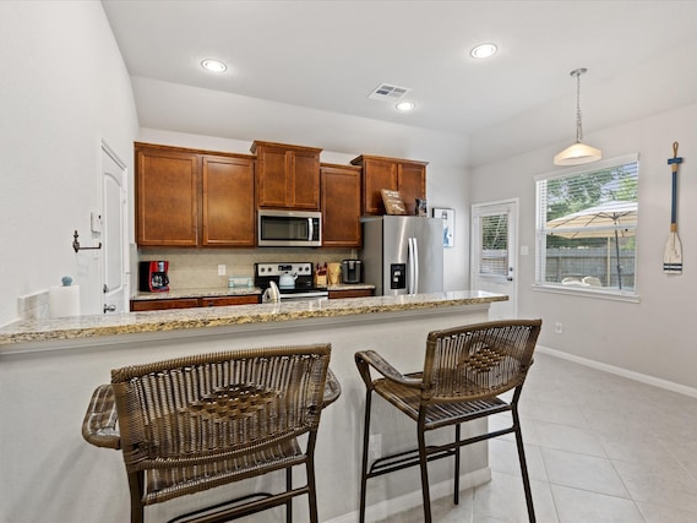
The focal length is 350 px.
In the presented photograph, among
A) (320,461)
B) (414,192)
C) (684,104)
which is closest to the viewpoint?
(320,461)

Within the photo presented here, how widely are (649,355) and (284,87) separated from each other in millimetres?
4548

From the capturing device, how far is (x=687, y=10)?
2.37m

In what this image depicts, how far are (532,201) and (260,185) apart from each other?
352 cm

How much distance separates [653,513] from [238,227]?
3937mm

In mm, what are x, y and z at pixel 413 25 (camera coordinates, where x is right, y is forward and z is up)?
(485, 2578, 1758)

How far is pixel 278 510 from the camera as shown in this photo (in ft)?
4.86

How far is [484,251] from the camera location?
5.43m

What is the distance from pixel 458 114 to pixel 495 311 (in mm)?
2889

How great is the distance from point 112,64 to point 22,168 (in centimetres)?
179

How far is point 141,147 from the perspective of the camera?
3570 mm

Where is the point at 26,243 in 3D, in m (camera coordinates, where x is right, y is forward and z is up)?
(-1.19, 1.31, 0.07)

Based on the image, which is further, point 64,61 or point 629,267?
point 629,267

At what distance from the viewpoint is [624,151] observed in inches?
141

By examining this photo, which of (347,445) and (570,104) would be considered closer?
(347,445)

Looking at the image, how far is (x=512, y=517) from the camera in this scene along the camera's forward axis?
1727 millimetres

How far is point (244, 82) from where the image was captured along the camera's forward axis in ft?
11.3

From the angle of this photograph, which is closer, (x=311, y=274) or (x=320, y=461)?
(x=320, y=461)

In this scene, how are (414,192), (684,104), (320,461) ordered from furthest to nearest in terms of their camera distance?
1. (414,192)
2. (684,104)
3. (320,461)

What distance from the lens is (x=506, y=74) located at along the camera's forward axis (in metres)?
3.26

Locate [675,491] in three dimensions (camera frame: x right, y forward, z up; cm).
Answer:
(180, 188, -127)

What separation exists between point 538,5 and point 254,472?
3.12 meters

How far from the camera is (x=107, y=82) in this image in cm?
243
